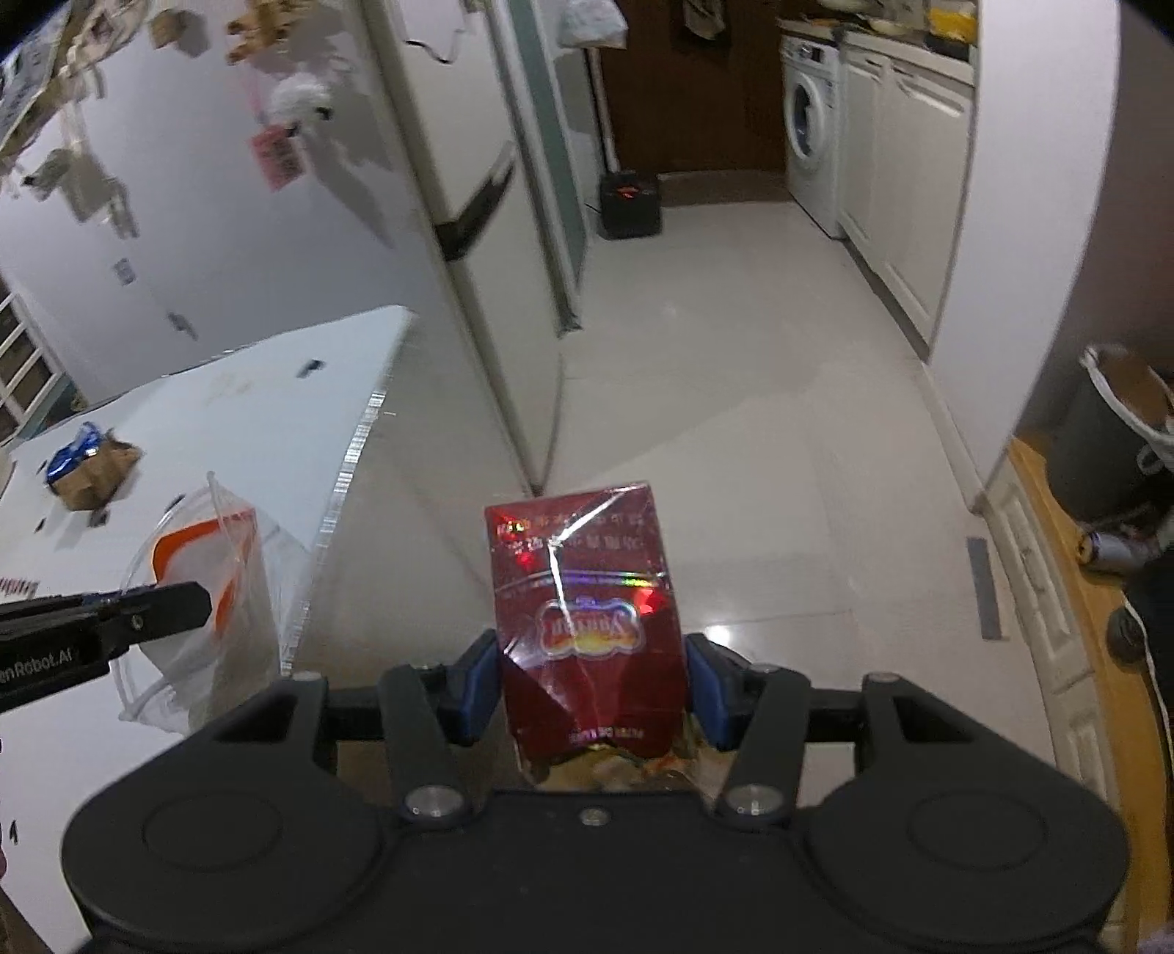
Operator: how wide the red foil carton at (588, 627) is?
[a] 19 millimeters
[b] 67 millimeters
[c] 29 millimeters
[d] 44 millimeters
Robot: d
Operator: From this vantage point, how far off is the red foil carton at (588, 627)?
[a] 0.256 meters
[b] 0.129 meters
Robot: b
